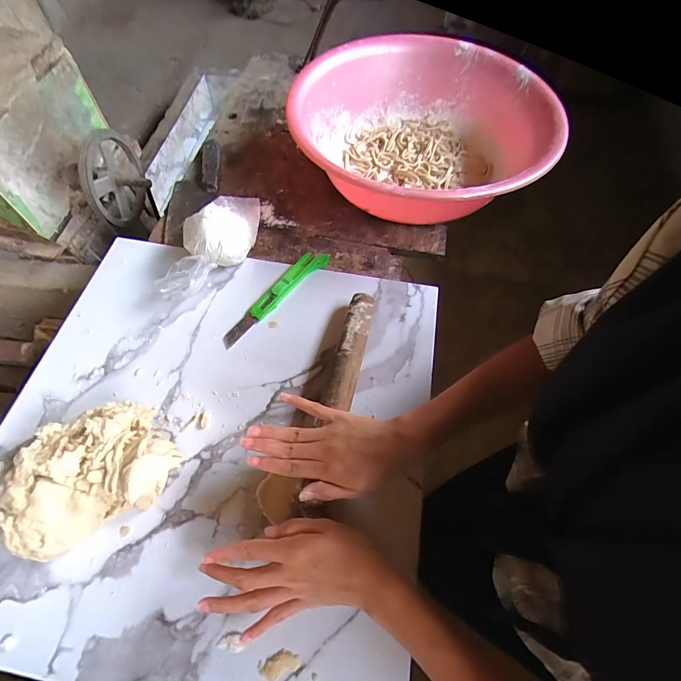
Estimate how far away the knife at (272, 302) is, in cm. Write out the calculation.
Opposite edges: (223, 341), (328, 253)
Real size parallel to the image plane ~ 19.3 cm
Apparent size = sqrt((328 - 223)**2 + (341 - 253)**2) = 137 px
Focal length ~ 360 px
Distance = focal length * real size / apparent size = 360 * 19.3 / 137 = 50.7 cm
